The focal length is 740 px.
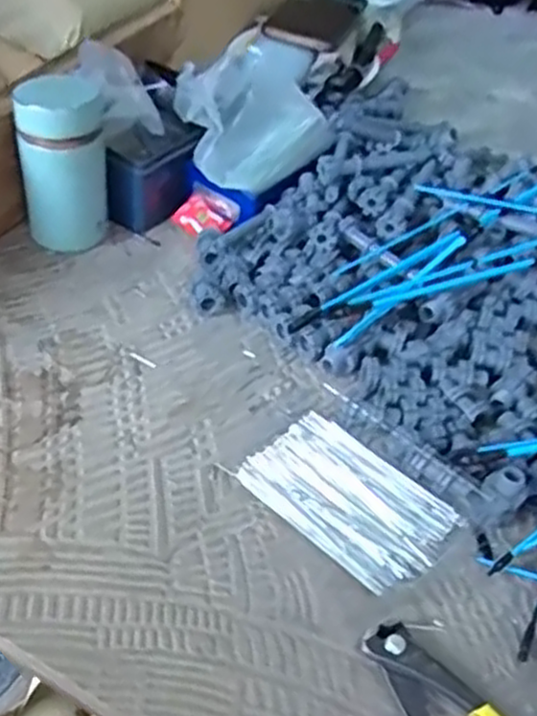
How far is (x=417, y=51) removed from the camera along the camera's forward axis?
0.958m

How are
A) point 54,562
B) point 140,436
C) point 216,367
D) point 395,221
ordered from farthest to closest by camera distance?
point 395,221, point 216,367, point 140,436, point 54,562

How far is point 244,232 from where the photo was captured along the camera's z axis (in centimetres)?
61.2

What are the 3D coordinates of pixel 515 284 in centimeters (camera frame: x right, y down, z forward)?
(18.0, -5.0, 60.0)

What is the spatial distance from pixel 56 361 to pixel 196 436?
11.9 centimetres

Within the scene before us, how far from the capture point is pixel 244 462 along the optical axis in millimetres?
473

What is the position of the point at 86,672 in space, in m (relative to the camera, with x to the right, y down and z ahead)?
(-0.094, 0.164, 0.361)

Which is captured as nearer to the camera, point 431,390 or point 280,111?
point 431,390

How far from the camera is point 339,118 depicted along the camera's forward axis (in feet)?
2.173

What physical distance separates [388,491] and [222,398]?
0.128 metres

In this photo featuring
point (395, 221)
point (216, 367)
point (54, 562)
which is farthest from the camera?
point (395, 221)

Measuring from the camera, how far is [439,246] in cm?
60.0

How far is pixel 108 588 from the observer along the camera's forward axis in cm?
39.9

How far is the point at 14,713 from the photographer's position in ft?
2.940

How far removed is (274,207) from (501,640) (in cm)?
36.5

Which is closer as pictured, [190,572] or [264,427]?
[190,572]

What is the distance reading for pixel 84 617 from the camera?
1.257 ft

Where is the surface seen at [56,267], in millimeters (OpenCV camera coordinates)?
(-170, -71, 597)

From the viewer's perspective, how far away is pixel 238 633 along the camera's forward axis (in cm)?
39.1

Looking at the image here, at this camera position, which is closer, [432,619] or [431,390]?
[432,619]

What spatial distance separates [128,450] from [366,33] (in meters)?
0.562

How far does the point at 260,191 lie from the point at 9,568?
0.359m

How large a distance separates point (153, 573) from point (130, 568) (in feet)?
0.045
